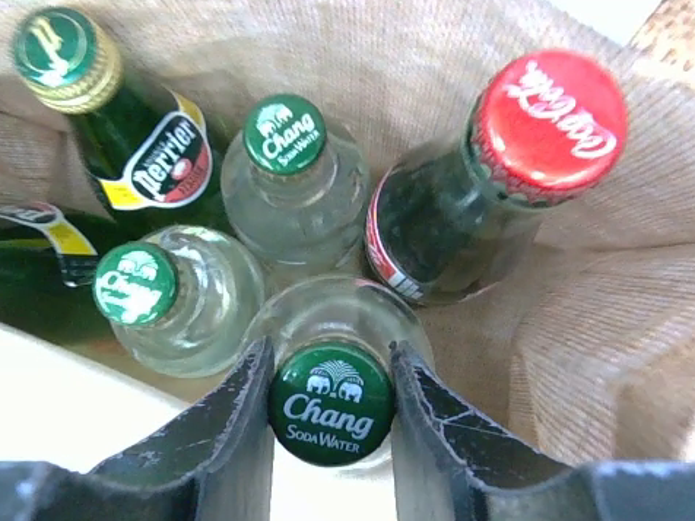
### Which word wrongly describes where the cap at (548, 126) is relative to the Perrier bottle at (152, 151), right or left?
Left

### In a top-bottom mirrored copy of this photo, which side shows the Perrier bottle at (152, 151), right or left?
Left

